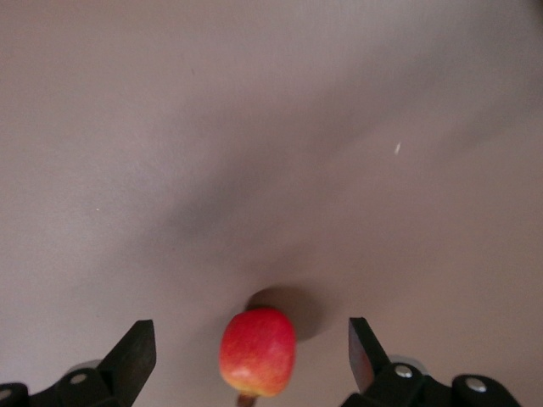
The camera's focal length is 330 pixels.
| the fruit at pixel x=257, y=354 up/down offset (gripper frame) | down by 3.4 inches |
| the fruit at pixel x=257, y=354 forward offset from the gripper tips along the gripper's axis | 4.6 inches |
